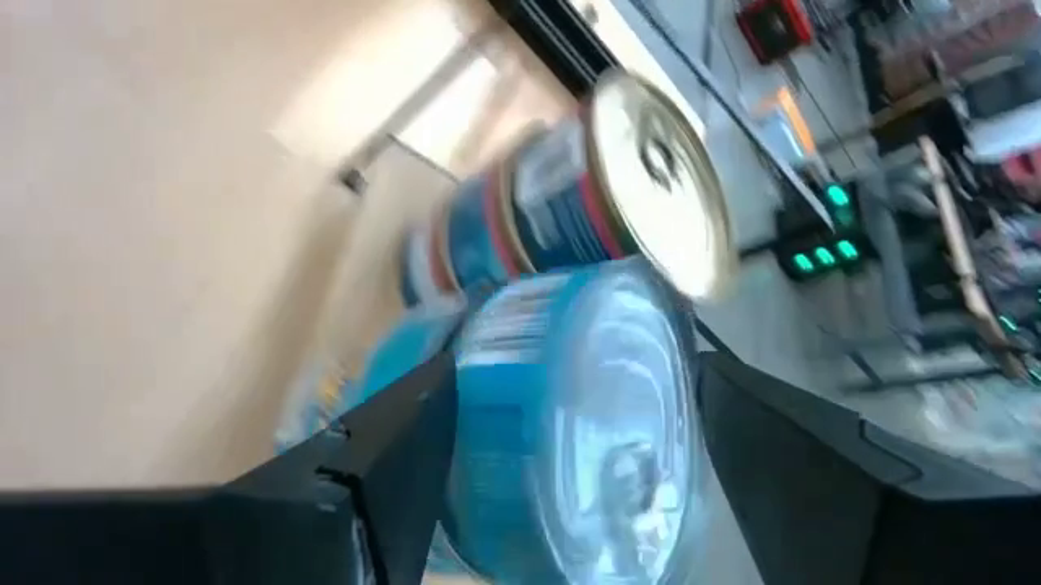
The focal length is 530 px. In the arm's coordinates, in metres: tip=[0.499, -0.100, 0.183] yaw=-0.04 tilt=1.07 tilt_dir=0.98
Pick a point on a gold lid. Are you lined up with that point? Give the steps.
Gold lid: at (654, 184)
Spot straight below the gripper: (567, 383)
Gap right in the image: about 0.059 m
Gap up in the image: about 0.087 m
Image right, in the arm's axes = (cos(yaw), sin(yaw)) = (cos(-0.04), sin(-0.04)) = (0.999, -0.040)
Image up, in the arm's axes = (-sin(yaw), cos(yaw)) = (0.040, 0.999)
Move = gap right * image right + gap up * image up = 0.059 * (0.999, -0.040) + 0.087 * (0.040, 0.999) = (0.062, 0.085) m
Goal = tip + move = (0.499, -0.100) + (0.062, 0.085) = (0.561, -0.015) m
Distance to move = sqrt(0.062^2 + 0.085^2) = 0.105 m
Lined up (within 0.02 m)? 0.105 >= 0.02, so no
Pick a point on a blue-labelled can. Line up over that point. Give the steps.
Blue-labelled can: at (573, 413)
Spot straight below the gripper: (567, 383)
Gap right in the image: about 0.000 m
Gap up in the image: about -0.007 m
Image right, in the arm's axes = (cos(yaw), sin(yaw)) = (cos(-0.04), sin(-0.04)) = (0.999, -0.040)
Image up, in the arm's axes = (-sin(yaw), cos(yaw)) = (0.040, 0.999)
Move = gap right * image right + gap up * image up = 0.000 * (0.999, -0.040) + (-0.007) * (0.040, 0.999) = (0.000, -0.007) m
Goal = tip + move = (0.499, -0.100) + (0.000, -0.007) = (0.499, -0.107) m
Distance to move = sqrt(0.000^2 + (-0.007)^2) = 0.007 m
Lined up already (within 0.02 m)? 0.007 < 0.02, so yes
